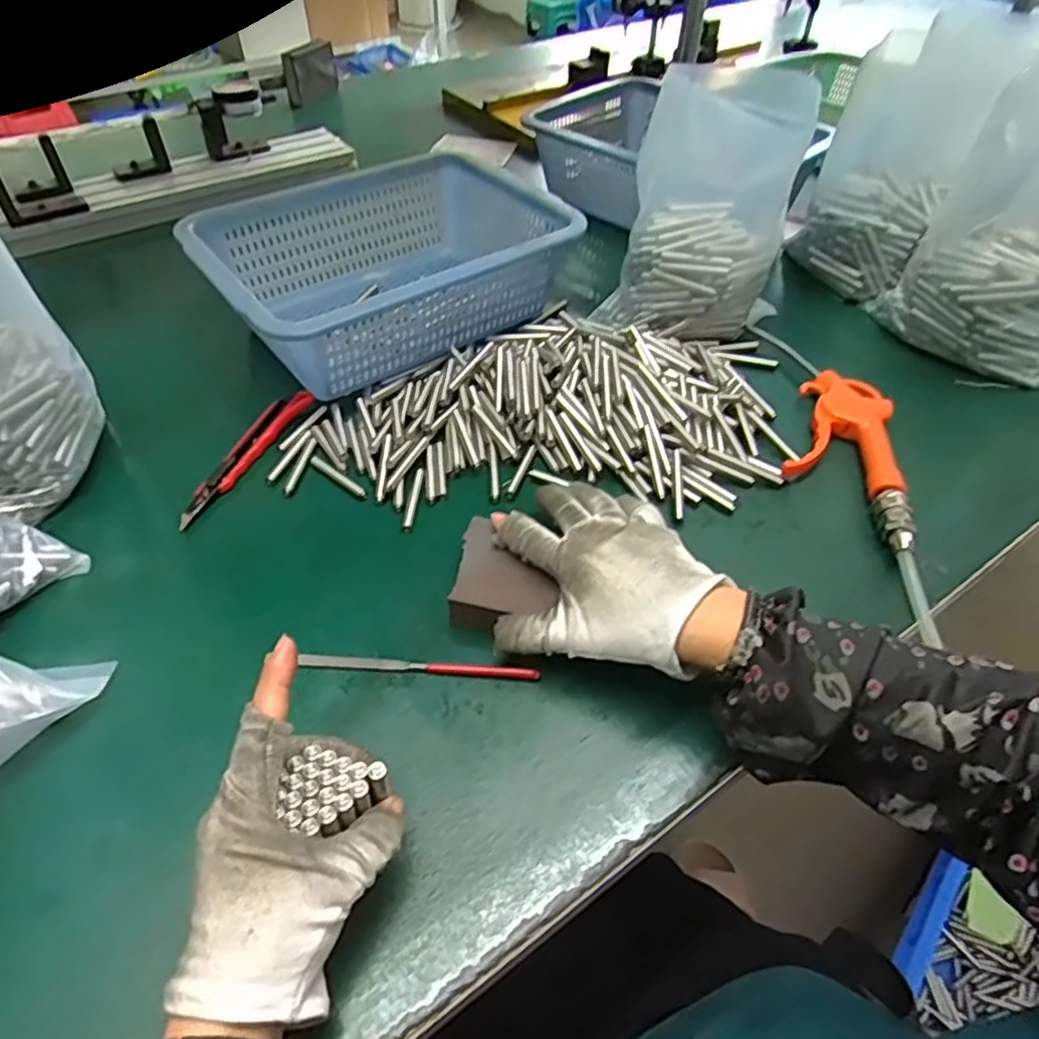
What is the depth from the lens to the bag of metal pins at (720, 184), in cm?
57.6
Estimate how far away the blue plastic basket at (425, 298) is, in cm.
63.5
